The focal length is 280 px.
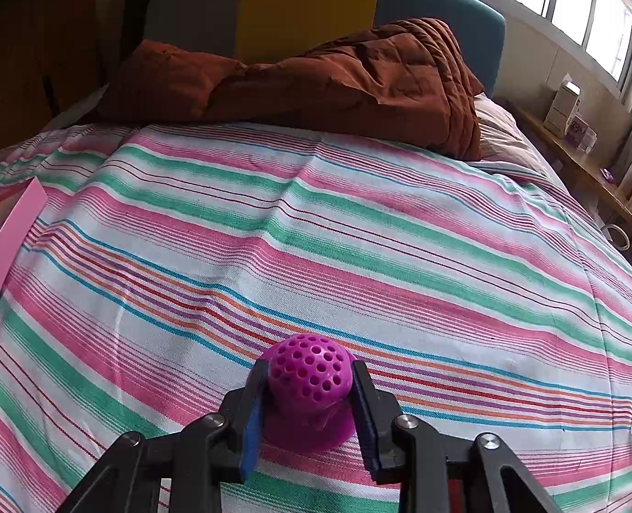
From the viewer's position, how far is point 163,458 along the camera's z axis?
55mm

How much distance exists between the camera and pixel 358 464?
9.6cm

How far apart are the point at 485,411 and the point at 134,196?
282mm

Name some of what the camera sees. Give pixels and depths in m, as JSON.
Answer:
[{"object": "magenta perforated dome", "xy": [309, 374], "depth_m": 0.087}]

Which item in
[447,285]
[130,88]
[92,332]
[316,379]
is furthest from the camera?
[130,88]

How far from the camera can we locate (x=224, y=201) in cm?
19.1

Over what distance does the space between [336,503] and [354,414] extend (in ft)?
0.149

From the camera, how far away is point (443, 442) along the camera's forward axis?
0.212 ft

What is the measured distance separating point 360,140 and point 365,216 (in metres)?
0.121

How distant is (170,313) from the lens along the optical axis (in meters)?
0.132

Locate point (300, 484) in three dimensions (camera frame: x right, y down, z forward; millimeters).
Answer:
(-6, 94, 88)

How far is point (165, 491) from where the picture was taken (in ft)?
0.248

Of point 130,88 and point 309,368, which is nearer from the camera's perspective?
point 309,368

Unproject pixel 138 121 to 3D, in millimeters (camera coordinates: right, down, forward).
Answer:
(-217, -178, 272)

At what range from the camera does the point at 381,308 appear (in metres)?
0.151

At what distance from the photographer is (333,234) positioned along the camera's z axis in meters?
0.182

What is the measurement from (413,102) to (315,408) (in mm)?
305

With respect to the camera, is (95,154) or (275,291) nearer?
(275,291)
